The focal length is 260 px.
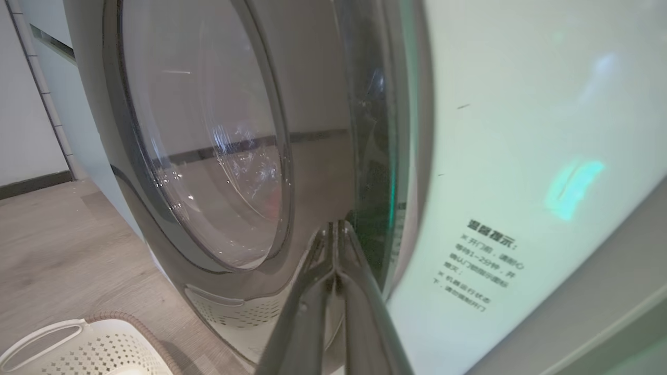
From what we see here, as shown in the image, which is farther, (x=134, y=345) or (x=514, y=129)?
(x=134, y=345)

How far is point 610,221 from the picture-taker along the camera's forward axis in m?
0.09

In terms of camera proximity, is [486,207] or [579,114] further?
[486,207]

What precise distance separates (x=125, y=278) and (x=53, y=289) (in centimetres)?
15.1

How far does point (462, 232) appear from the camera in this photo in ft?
0.38

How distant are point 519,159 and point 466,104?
0.03m

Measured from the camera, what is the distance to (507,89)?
8.9 cm

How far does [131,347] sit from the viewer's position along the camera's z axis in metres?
0.41

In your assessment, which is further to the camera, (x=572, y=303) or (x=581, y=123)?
(x=572, y=303)

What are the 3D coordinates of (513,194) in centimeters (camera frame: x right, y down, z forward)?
(7.1, 0.3, 10.0)

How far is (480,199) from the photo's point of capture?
10.7 cm

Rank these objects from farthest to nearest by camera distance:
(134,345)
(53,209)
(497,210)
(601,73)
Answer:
(53,209)
(134,345)
(497,210)
(601,73)

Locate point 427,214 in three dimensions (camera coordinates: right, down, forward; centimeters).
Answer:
(4.5, 1.3, 12.2)

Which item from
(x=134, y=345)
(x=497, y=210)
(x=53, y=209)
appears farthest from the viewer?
(x=53, y=209)

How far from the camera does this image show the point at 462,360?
143 mm

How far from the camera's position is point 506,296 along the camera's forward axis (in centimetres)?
11.5

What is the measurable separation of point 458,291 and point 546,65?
0.345 ft

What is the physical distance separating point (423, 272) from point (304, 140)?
0.09 m

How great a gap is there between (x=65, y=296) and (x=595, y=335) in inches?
35.07

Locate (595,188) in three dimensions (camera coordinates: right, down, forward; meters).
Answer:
(0.091, 0.001, 0.085)

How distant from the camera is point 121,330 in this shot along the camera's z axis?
1.336 ft

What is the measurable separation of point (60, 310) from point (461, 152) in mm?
841

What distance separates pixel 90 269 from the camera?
628mm
